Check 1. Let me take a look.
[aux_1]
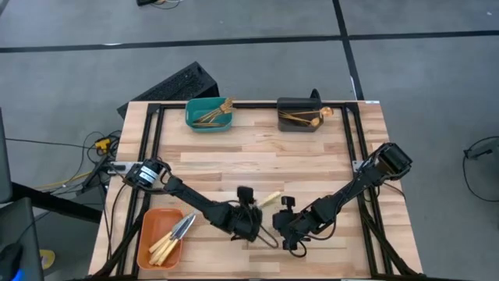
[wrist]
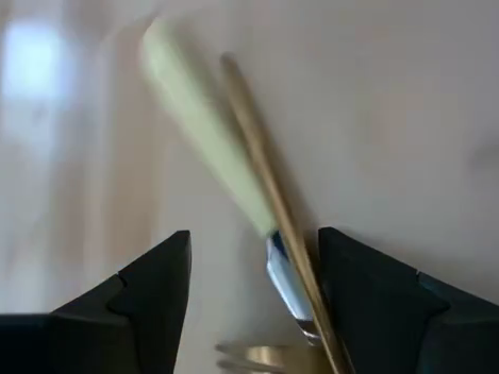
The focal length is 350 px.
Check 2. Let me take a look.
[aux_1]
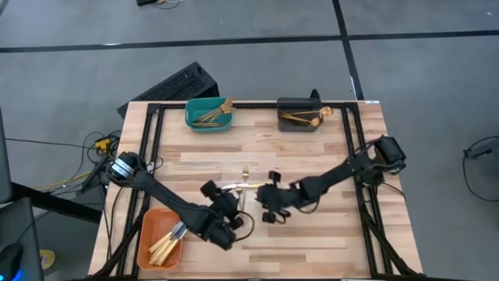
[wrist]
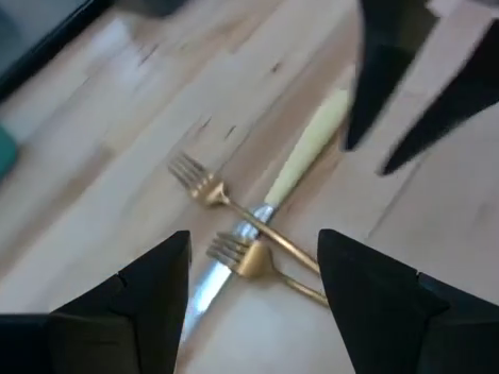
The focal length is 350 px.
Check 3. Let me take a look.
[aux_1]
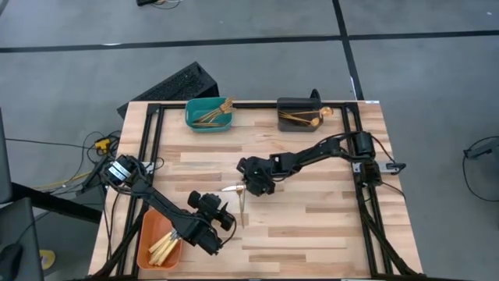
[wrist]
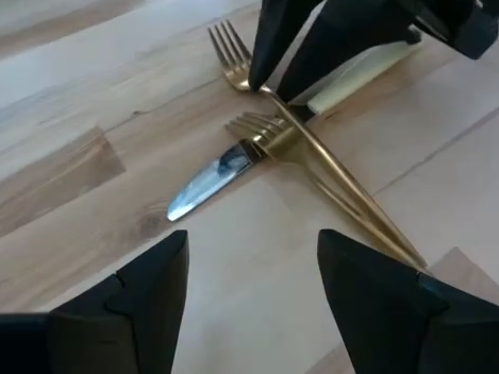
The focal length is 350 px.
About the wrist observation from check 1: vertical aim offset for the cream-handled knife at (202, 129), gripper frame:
Up by 3 cm
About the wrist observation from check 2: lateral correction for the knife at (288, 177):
Right
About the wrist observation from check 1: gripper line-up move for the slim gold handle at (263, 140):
Right by 0 cm, then up by 3 cm
